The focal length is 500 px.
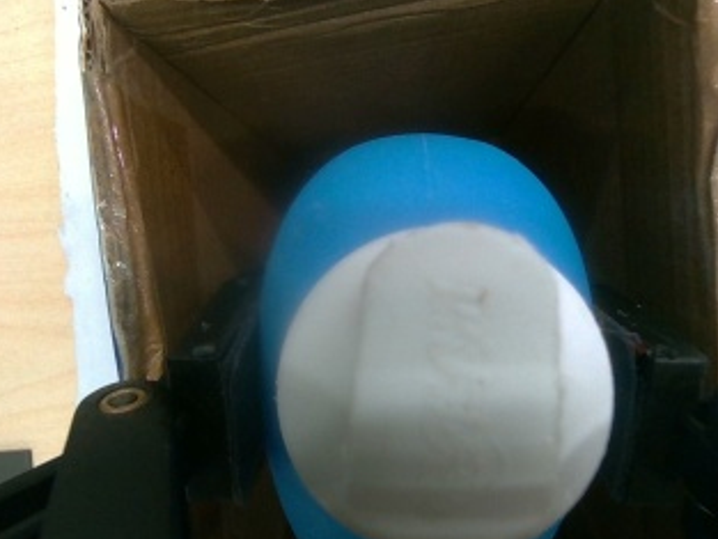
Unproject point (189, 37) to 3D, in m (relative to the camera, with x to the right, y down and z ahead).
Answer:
(-0.032, -0.044, 0.094)

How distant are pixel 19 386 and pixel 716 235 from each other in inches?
13.11

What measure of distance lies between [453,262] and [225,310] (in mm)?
39

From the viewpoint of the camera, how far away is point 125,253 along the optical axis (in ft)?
0.28

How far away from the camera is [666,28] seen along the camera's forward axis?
0.269 feet

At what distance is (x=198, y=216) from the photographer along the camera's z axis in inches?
3.66

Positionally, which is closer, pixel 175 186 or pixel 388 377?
pixel 388 377

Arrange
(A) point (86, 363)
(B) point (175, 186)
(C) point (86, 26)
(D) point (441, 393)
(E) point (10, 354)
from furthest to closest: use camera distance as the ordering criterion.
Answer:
(E) point (10, 354) > (A) point (86, 363) > (B) point (175, 186) > (C) point (86, 26) > (D) point (441, 393)

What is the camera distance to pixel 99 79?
8.1 centimetres

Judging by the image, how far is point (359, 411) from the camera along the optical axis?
0.199 ft

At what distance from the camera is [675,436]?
0.226 ft

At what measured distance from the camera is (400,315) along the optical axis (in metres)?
0.06

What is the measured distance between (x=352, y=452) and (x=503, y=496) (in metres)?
0.02

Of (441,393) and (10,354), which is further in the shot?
(10,354)

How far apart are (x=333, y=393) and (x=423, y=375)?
1.1 cm

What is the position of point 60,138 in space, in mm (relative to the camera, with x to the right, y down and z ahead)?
(-159, -70, 265)

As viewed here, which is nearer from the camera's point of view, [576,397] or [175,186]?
[576,397]

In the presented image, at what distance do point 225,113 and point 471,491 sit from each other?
0.10m

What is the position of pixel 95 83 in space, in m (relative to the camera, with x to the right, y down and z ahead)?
(-0.043, -0.030, 0.081)

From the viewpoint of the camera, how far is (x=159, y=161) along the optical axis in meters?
0.10

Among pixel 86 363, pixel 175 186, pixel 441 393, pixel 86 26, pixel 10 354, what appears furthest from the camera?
pixel 10 354

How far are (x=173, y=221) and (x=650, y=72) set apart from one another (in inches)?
3.64

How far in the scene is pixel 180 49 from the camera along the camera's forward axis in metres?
0.10
